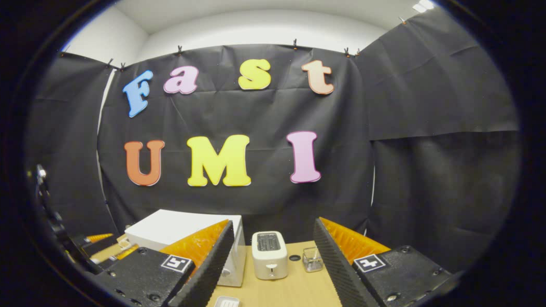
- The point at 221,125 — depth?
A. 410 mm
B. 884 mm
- B
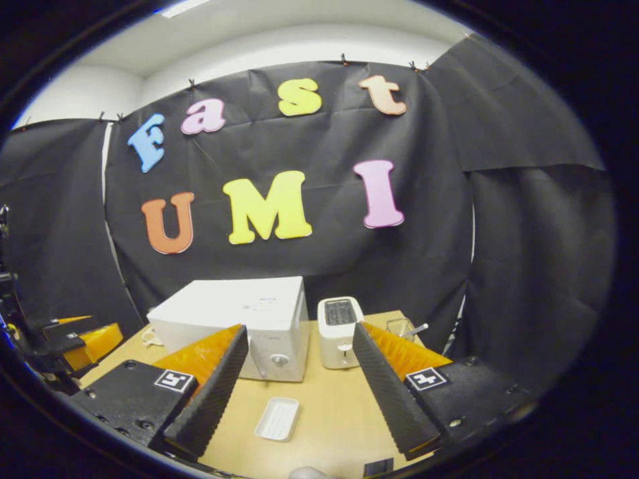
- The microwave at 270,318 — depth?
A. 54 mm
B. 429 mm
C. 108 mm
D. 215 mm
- B
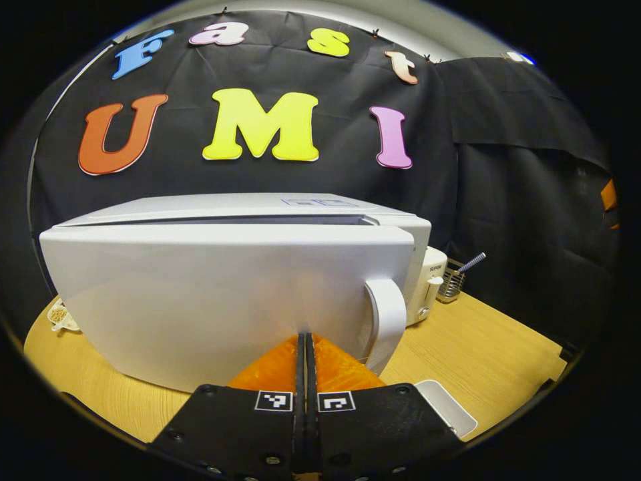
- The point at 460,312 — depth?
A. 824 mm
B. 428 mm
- B
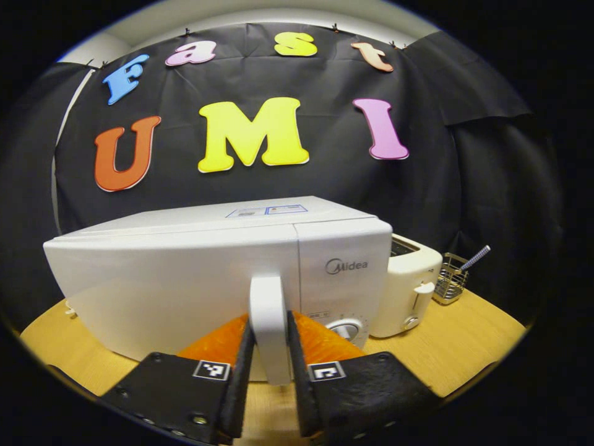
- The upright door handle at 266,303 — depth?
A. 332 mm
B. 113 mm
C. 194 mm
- B
